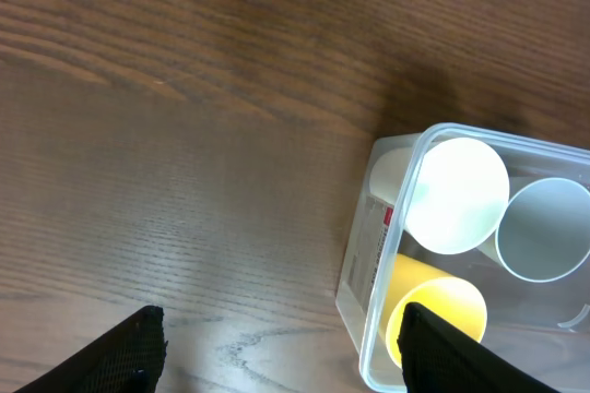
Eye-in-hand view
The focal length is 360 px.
Q1. Advance the TCP 39 cm along its approach direction: would it remain short of the white label at column 375, row 214? Yes or no?
A1. No.

Q2. How far is the container at column 554, row 320 from where the picture was taken? A rough figure will do. Tell me briefly.
A2. Close to 37 cm.

Q3. lateral delta fingertips to the white label at column 375, row 214
A rough figure will do. Tell me briefly.
A3. Best guess: 9 cm right.

